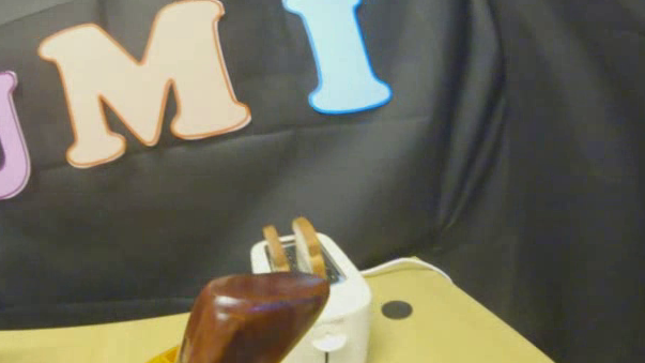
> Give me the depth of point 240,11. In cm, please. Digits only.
62.1
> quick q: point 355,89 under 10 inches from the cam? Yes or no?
no
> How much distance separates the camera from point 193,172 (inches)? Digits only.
25.2
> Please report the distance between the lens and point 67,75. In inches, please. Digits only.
20.0
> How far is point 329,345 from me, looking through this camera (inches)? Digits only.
13.6
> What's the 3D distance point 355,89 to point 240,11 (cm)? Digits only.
29.7
